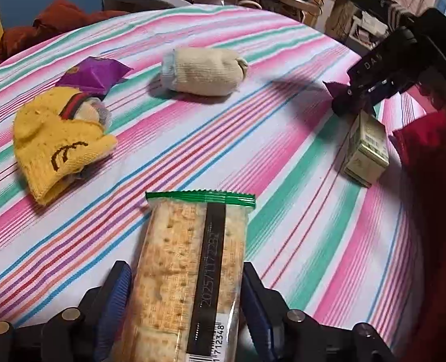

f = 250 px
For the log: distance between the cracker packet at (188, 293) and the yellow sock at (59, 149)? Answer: Approx. 4.3 in
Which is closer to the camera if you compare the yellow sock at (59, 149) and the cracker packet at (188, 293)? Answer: The cracker packet
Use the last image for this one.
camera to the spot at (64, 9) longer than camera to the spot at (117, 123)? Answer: Yes
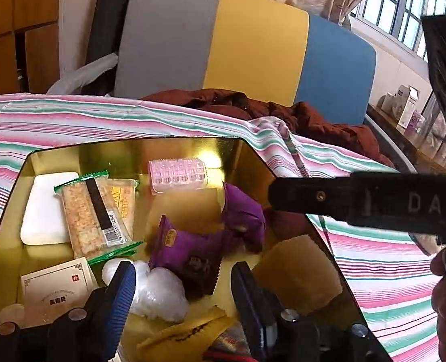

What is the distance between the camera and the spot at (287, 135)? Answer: Approx. 19.6 in
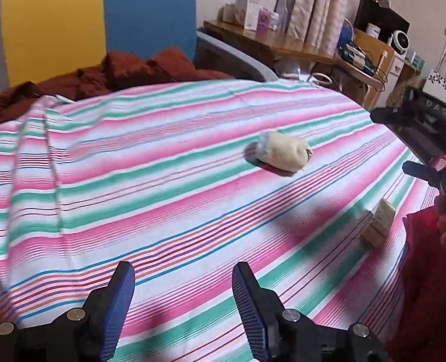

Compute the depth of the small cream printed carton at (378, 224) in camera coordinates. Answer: Approx. 10.4 in
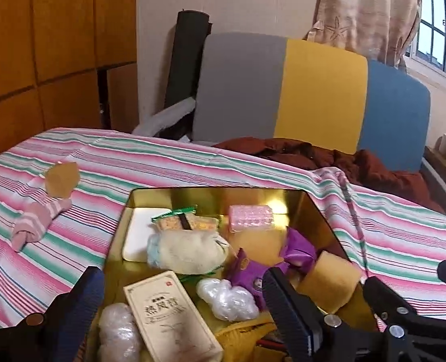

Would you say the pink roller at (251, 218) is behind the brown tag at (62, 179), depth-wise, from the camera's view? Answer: No
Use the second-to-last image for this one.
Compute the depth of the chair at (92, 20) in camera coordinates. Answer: Approx. 26.1 in
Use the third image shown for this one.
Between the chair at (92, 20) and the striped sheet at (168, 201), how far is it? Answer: Approx. 32.7 in
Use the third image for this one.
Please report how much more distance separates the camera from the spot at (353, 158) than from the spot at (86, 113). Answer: Approx. 2.9 in
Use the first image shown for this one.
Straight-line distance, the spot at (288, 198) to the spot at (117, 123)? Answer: Approx. 5.7 in
